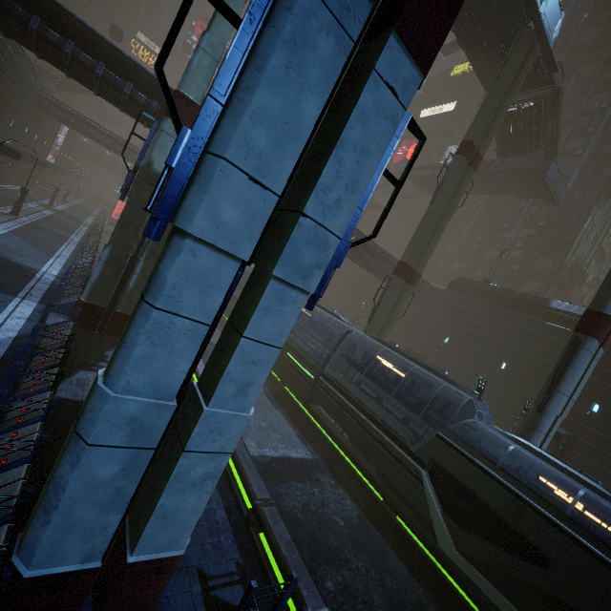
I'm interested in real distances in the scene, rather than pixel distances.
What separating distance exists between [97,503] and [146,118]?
798 inches

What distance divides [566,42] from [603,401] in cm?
5259

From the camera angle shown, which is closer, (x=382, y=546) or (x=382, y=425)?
(x=382, y=546)

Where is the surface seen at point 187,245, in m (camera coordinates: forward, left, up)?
(3.45, 1.33, 0.67)

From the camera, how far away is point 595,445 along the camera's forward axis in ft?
67.1

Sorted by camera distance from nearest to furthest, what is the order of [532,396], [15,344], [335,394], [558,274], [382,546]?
[15,344] < [382,546] < [335,394] < [532,396] < [558,274]

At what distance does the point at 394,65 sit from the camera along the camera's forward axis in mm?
3996

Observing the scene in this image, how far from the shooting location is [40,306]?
41.7ft

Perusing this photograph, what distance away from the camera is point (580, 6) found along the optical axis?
44.1 m

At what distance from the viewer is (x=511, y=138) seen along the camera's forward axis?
93.7 ft

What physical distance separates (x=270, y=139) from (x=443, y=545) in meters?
12.3

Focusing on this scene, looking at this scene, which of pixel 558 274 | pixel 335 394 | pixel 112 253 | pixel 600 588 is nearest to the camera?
pixel 600 588

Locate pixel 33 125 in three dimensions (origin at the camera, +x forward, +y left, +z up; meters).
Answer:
(38.69, 34.40, 22.79)

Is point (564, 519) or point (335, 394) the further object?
point (335, 394)

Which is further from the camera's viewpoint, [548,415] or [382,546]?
[548,415]

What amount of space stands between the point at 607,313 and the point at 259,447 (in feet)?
49.5

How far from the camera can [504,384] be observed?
25.7m

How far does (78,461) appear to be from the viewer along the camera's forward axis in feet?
11.6

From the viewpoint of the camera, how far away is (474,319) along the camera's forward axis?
28.9m

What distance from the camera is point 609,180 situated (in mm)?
34281

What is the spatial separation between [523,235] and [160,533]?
45.8m

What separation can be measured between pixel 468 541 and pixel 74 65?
2618cm

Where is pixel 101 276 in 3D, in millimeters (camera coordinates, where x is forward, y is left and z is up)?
(12242, 8168, 1167)
